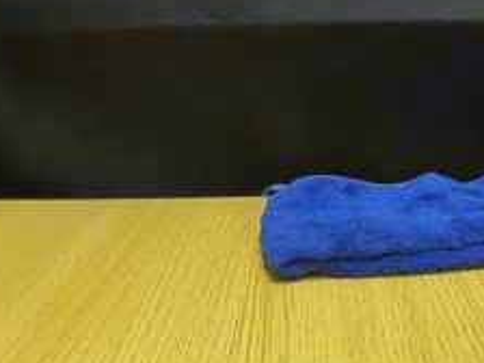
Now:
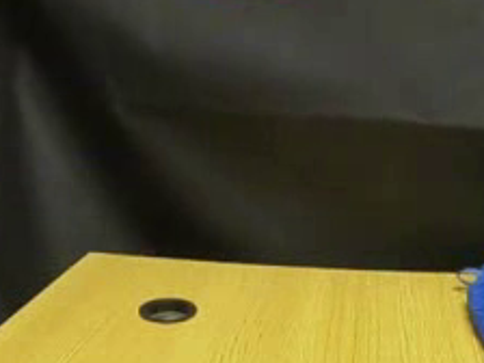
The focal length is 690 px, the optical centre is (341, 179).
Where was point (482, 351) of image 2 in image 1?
[261, 268]
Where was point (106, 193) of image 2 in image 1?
out of view
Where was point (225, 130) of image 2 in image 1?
[19, 59]
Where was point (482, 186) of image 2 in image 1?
[289, 95]
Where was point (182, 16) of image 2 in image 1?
out of view
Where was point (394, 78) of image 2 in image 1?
out of view
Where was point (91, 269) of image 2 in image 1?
out of view
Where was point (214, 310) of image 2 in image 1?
out of view
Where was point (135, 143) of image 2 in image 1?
out of view
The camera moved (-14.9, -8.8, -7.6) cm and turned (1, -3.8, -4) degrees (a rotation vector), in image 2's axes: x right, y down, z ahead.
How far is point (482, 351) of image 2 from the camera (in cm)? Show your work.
Match in image 1: (261, 268)
Lens distortion: too large to triangulate
Depth ~ 56.2 cm
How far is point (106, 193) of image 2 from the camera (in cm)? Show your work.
Match in image 1: out of view, so can't triangulate
Depth ~ 79.0 cm
